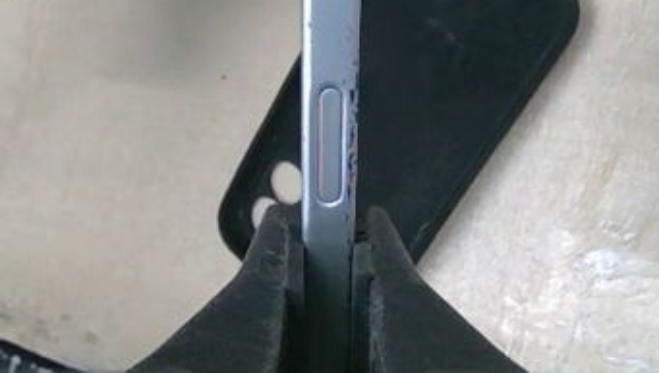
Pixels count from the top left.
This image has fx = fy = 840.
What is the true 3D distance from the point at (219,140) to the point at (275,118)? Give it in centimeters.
3.2 centimeters

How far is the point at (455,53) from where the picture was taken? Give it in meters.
0.272 meters

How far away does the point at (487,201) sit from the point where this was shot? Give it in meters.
0.277 meters

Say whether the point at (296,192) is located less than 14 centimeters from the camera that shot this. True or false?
False

